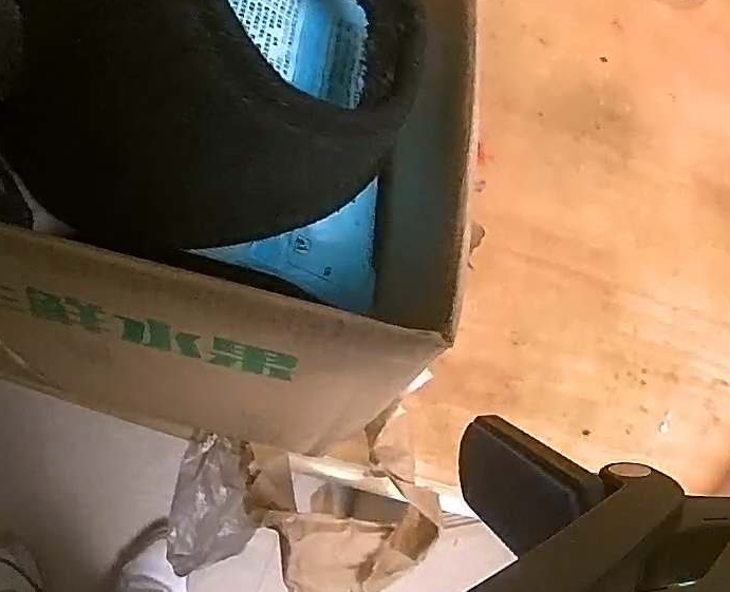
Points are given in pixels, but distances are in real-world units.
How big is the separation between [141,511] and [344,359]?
85.8 centimetres

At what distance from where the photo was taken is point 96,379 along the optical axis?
10.62 inches

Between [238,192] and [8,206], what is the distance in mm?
69

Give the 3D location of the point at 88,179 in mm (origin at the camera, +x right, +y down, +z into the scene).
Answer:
(-68, -29, 187)

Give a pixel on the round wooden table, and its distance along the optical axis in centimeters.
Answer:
[658, 152], 43.0 centimeters

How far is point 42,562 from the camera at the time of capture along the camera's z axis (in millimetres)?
920

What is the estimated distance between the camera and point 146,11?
0.154 metres

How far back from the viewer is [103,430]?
99.5cm

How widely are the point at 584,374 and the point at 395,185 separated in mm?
176

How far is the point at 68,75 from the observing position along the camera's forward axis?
16.9cm

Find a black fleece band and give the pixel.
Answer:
(172,23)

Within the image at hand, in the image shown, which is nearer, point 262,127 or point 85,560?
point 262,127

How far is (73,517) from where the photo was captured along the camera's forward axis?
949 millimetres

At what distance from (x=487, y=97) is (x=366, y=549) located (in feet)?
0.812

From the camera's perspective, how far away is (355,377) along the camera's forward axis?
0.714ft

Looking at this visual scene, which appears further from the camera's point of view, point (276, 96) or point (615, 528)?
point (276, 96)

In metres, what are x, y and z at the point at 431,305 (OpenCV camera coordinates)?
(0.017, 0.002, 0.199)

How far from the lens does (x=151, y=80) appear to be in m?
0.163

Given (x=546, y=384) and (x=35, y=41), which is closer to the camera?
(x=35, y=41)

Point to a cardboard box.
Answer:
(109,329)
